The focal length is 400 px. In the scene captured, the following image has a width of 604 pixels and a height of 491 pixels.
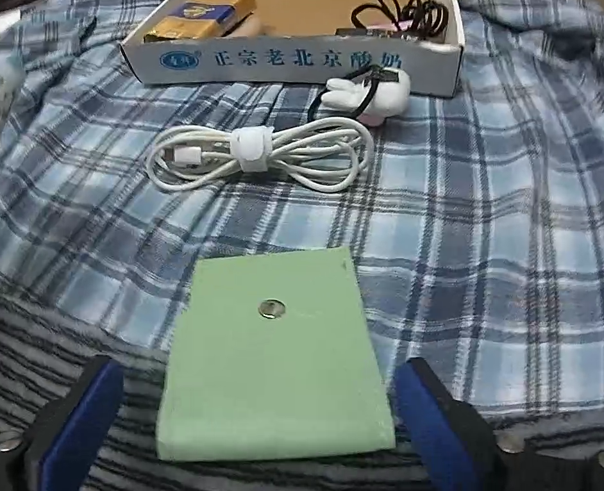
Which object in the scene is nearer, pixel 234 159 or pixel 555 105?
pixel 234 159

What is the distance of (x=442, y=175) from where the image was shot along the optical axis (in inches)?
7.83

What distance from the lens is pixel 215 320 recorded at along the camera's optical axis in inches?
5.39

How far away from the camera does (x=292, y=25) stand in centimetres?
30.6

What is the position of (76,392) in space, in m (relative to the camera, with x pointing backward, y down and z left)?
(-0.078, 0.036, 0.053)

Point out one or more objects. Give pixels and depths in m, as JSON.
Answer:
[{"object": "green pouch", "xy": [273, 363], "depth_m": 0.121}]

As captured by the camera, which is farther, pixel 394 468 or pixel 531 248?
pixel 531 248

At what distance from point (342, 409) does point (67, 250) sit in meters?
0.172

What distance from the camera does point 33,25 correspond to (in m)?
0.305

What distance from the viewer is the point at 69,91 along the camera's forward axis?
0.947 feet

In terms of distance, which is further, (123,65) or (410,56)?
(123,65)

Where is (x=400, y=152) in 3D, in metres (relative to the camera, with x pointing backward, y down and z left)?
(-0.212, -0.052, -0.056)

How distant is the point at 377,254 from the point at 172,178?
12.1 centimetres

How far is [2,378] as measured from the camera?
0.407 ft

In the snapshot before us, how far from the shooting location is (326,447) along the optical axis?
0.101 m

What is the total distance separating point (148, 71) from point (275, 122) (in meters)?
0.120

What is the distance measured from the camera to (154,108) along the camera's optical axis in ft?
0.865

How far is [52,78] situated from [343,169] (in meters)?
0.307
